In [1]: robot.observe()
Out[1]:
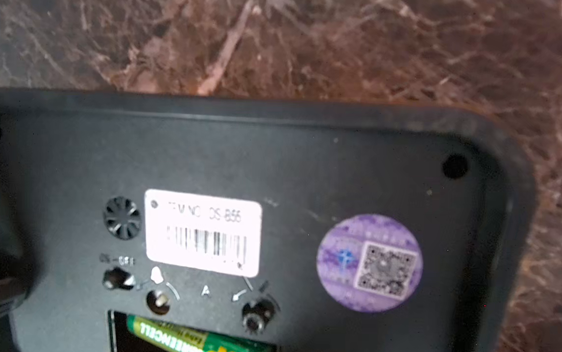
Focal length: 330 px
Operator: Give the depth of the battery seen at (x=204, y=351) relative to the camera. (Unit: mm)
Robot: 86
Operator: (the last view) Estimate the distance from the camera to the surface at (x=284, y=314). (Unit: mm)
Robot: 82
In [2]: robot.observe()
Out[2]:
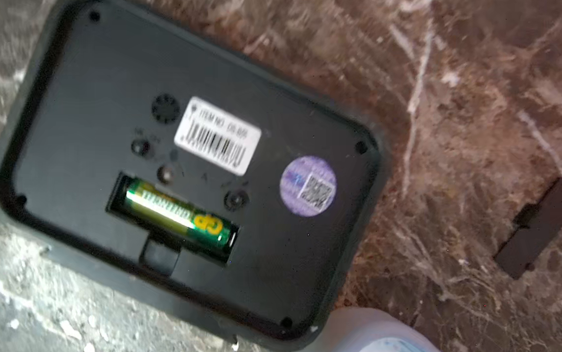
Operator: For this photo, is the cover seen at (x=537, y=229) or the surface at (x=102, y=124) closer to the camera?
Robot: surface at (x=102, y=124)
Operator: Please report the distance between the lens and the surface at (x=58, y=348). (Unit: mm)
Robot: 155
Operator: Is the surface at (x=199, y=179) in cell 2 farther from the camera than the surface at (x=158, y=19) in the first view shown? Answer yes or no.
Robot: Yes.
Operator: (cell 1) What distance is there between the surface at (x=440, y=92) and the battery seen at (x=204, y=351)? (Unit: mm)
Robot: 97
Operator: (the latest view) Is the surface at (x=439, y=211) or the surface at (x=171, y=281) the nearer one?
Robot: surface at (x=171, y=281)
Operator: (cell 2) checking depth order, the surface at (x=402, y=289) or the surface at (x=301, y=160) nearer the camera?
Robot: surface at (x=301, y=160)
